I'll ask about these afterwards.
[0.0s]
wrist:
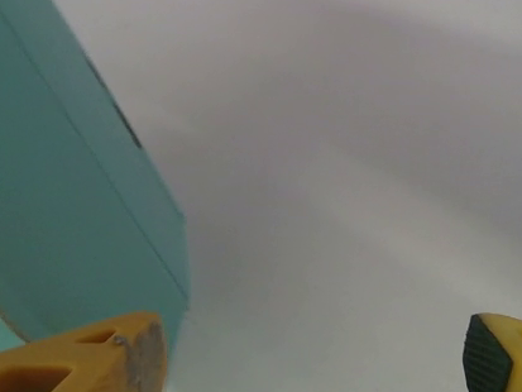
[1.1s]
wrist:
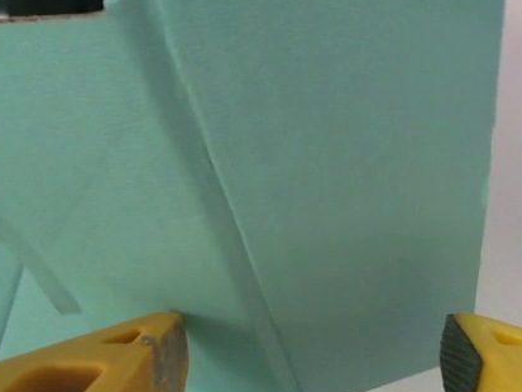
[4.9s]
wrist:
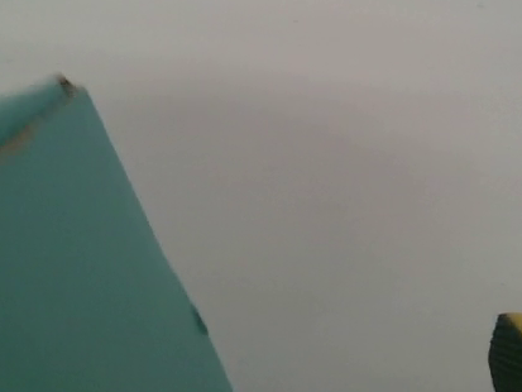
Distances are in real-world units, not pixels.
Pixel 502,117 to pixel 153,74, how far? 228 mm
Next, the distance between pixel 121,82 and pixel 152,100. 28 mm
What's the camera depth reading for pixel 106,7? 370 mm
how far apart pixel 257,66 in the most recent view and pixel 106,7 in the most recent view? 132 mm
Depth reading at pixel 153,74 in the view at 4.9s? 333 mm
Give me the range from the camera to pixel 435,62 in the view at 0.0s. 353 mm
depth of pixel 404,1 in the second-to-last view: 59 mm
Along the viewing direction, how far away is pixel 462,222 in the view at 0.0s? 293 mm
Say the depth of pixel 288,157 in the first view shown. 370 mm
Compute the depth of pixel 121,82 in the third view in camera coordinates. 331 mm
